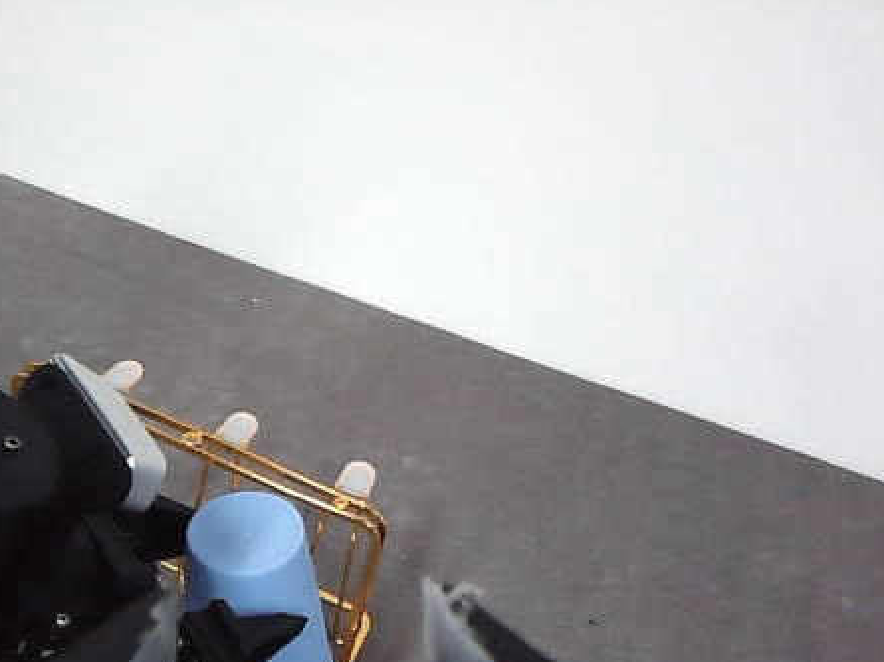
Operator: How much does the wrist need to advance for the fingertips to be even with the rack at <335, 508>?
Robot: 0.333 metres forward.
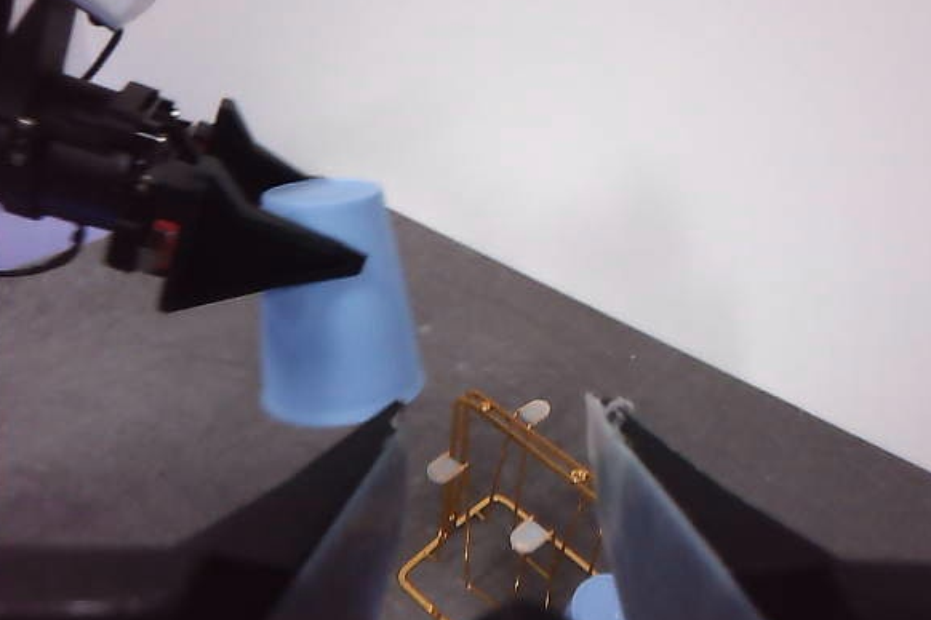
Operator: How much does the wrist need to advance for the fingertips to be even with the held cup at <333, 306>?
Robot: 0.215 metres forward.
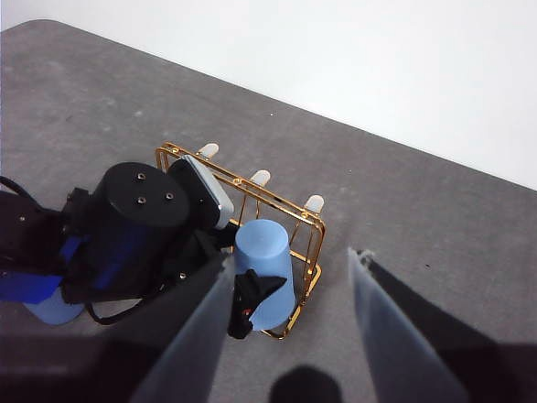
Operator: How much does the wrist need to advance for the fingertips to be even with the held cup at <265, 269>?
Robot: 0.177 metres forward.
